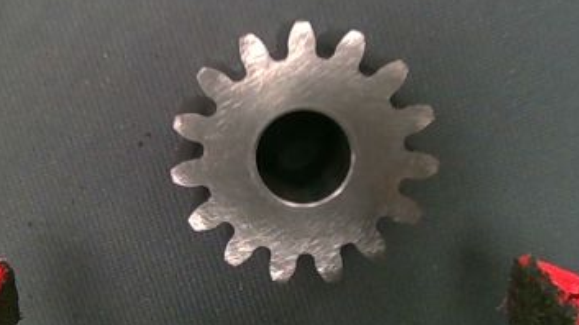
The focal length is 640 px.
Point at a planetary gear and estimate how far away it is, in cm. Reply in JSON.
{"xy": [304, 164], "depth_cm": 12.4}
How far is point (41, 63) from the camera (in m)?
0.12
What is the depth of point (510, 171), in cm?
12.5
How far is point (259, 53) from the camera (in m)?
0.10
